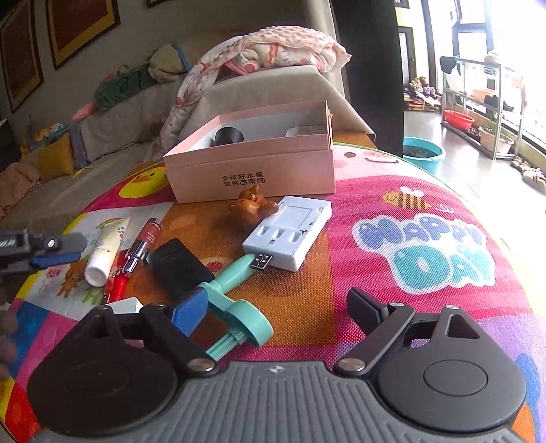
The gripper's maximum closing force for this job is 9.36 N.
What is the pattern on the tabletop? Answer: Bright multicoloured shapes with dots and blotches
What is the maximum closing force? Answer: The maximum closing force is 9.36 N.
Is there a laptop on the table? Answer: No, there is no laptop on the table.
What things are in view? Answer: A pinkish box, a white block, tubes, teal pieces, black rounded parts, a sofa and a shelf
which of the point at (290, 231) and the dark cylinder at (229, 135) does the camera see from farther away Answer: The dark cylinder
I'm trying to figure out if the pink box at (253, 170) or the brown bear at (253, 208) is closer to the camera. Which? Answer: The brown bear
